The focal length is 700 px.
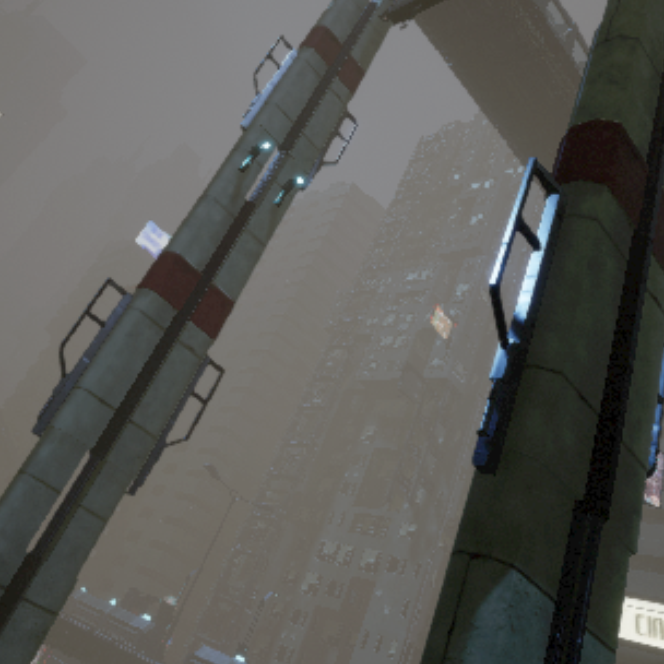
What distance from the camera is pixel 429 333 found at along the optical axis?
73.9 meters

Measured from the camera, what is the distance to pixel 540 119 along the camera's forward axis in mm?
35953

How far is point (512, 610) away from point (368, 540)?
62536 mm

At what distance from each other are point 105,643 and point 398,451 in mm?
31109

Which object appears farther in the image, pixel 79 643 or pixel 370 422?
pixel 370 422

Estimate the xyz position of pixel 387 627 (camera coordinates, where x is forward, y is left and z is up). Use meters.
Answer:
(60.05, -4.38, -22.76)

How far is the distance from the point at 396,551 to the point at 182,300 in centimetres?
5203

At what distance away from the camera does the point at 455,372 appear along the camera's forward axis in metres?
68.4

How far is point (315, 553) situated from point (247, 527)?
864 cm

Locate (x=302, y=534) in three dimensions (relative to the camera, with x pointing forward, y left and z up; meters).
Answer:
(72.61, 2.93, -19.03)

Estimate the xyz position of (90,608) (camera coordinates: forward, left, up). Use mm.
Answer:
(63439, 20389, -22559)

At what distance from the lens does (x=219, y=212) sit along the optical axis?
16928mm

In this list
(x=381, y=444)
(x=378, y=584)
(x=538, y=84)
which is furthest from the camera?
(x=381, y=444)

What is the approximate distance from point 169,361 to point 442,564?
51.6 m

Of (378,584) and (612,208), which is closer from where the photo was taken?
(612,208)

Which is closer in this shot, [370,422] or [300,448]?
[370,422]

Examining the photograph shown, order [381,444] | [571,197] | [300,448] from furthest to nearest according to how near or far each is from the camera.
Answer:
[300,448] > [381,444] > [571,197]

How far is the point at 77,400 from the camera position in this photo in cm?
1443

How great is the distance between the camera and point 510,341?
6.91 metres

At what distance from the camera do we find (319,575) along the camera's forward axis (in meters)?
68.2

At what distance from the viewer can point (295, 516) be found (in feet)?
250

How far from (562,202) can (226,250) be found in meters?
10.4

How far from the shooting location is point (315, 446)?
76.8m
